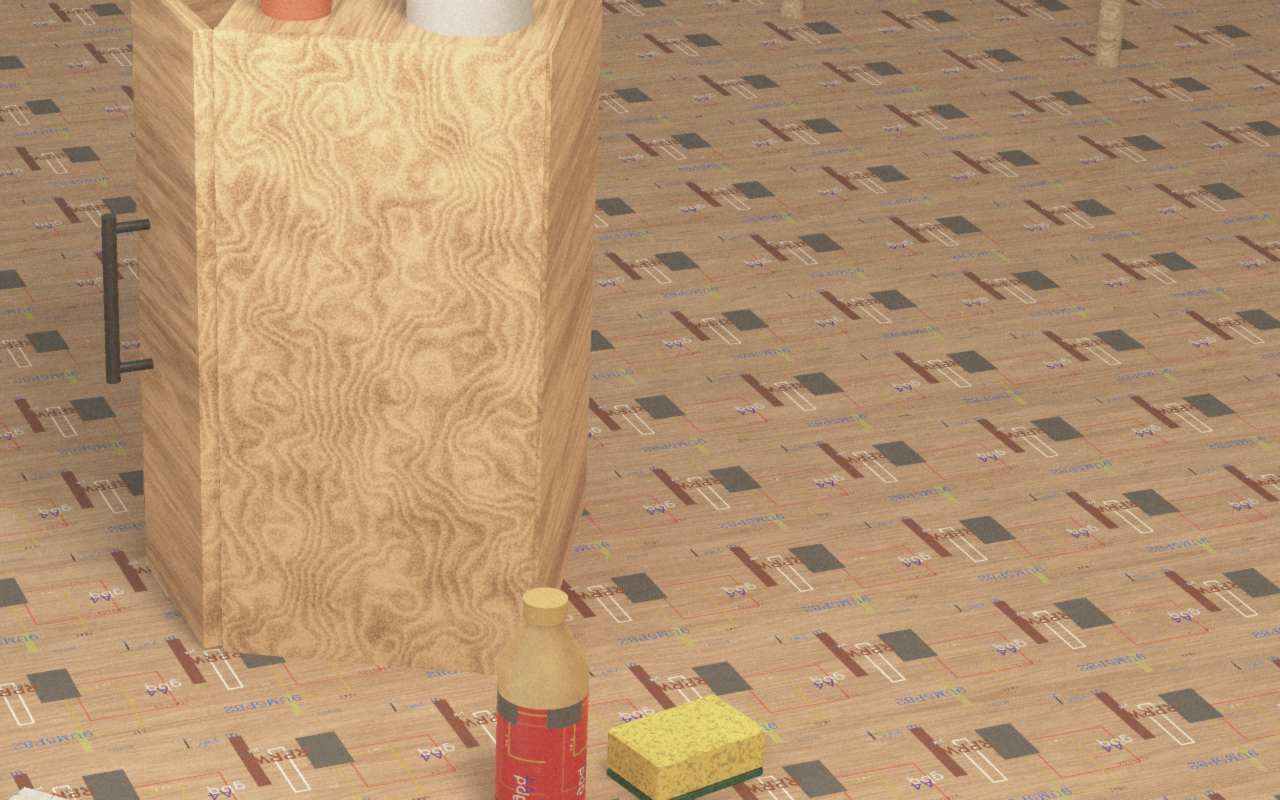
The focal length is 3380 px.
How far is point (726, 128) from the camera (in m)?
3.601
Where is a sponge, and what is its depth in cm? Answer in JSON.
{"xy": [686, 751], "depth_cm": 231.6}
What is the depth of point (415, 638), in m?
2.478
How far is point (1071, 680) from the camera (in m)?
2.508
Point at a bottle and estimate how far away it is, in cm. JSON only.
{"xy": [542, 706], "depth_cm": 223.5}
